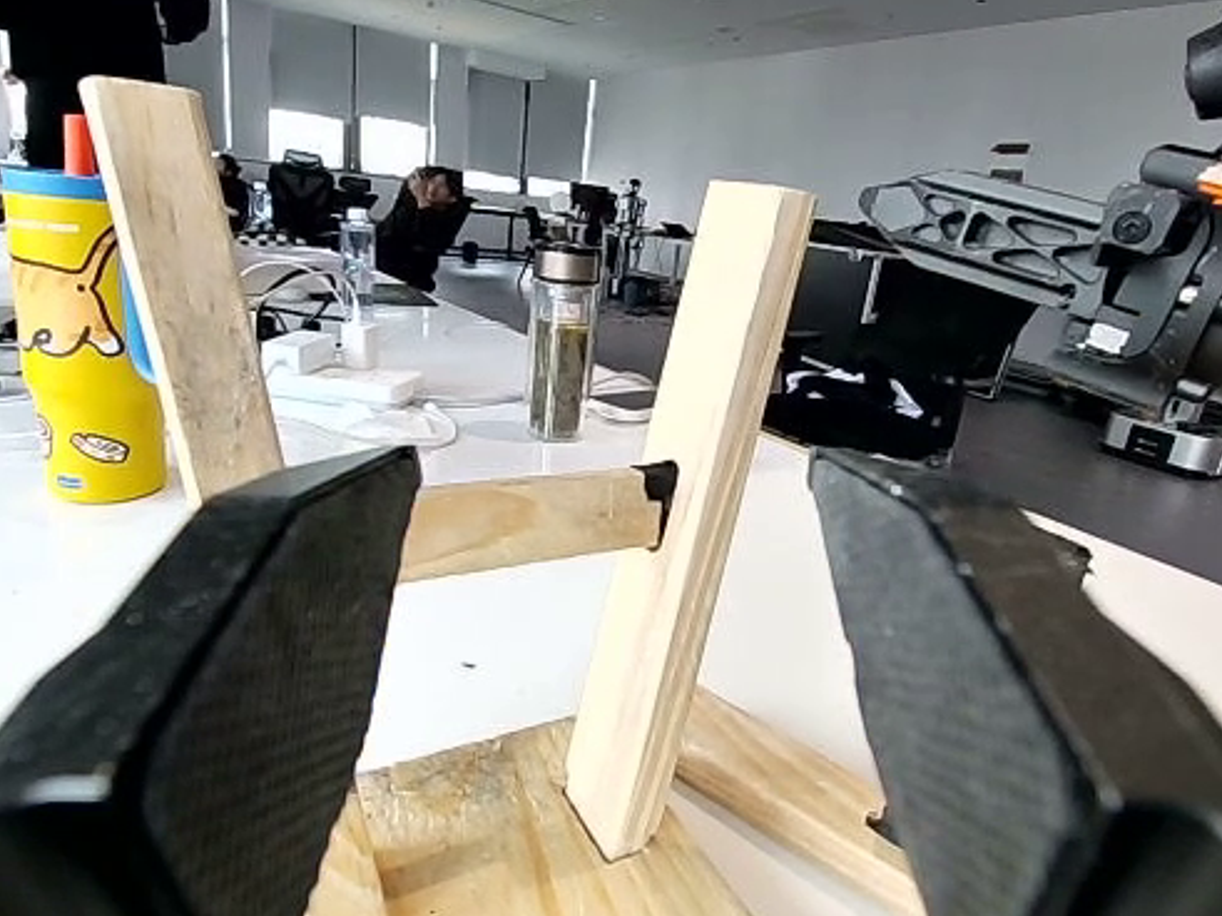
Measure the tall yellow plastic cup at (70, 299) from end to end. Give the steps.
Physical size ≈ 20.5 cm
Edge pixels: (42, 172), (116, 500)
Apparent size = √((116 − 42)² + (500 − 172)²) = 336 px
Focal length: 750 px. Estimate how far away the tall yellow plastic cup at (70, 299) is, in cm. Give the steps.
Distance = focal length × physical size ÷ apparent size = 750 × 20.5 ÷ 336 = 45.8 cm
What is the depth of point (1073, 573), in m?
0.07
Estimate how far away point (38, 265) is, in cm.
44.9
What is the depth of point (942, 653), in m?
0.07
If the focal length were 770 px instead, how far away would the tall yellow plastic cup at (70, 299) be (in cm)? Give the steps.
Distance = focal length × physical size ÷ apparent size = 770 × 20.5 ÷ 336 = 47.0 cm
